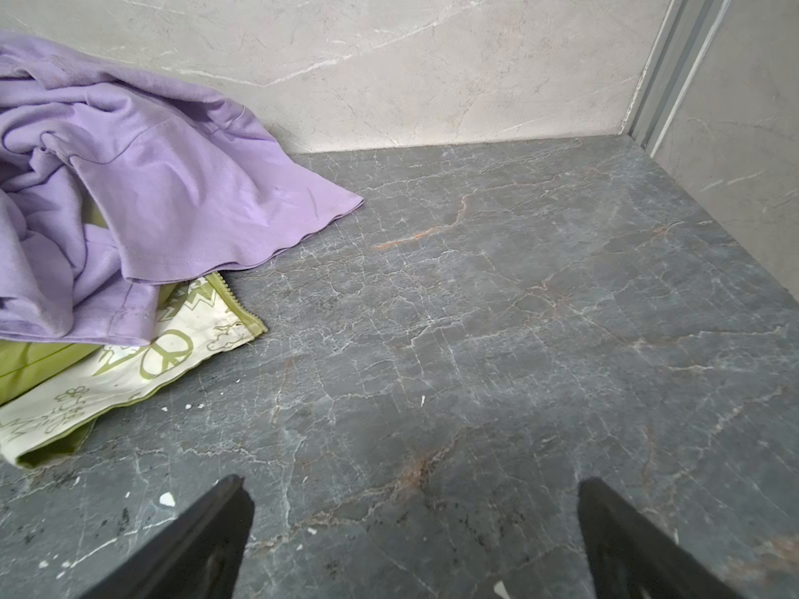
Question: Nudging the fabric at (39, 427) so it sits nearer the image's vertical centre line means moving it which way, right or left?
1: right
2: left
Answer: 1

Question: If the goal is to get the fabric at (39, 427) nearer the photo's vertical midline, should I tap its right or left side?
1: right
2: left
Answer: 2

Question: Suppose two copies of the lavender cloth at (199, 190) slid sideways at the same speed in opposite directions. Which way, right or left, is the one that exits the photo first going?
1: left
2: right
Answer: 1

